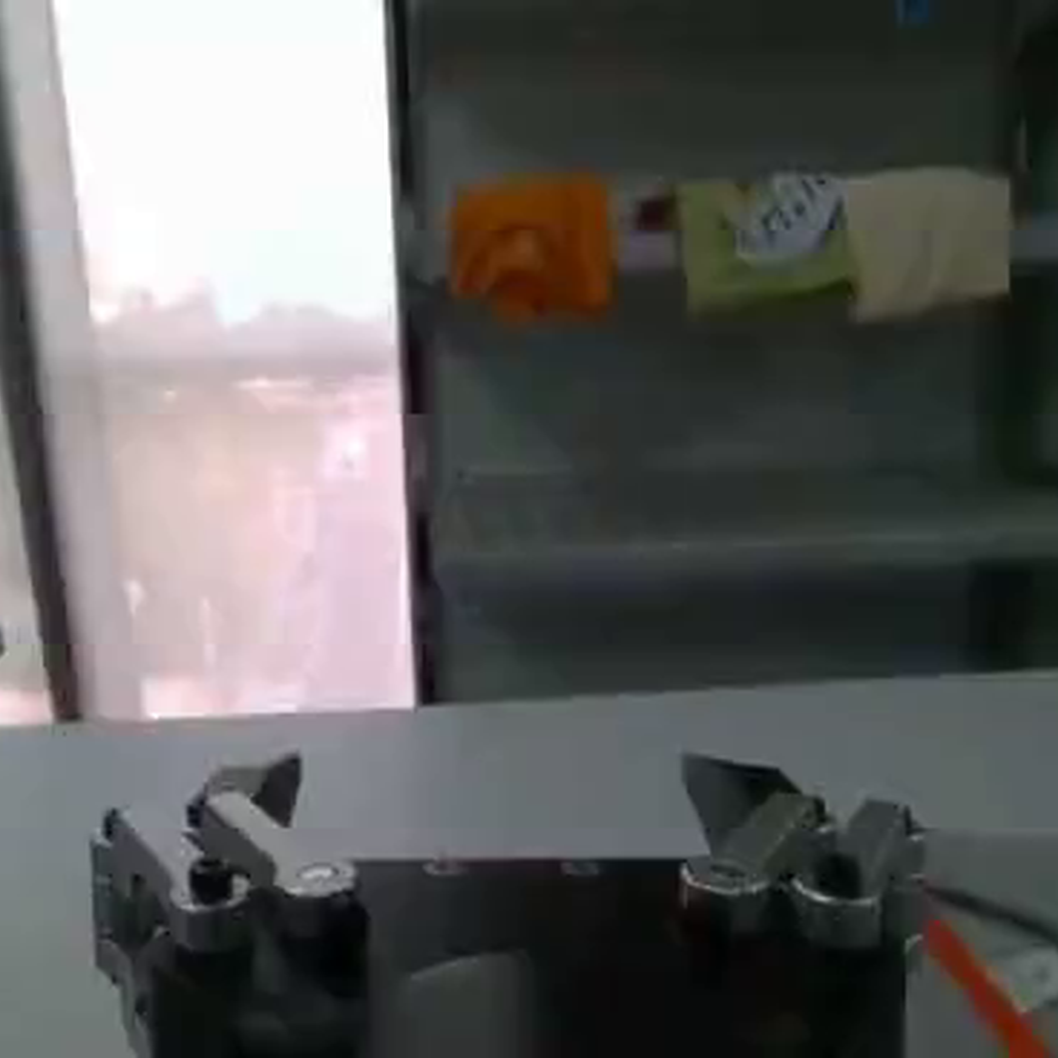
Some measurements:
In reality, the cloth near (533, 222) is 17.9 cm wide.
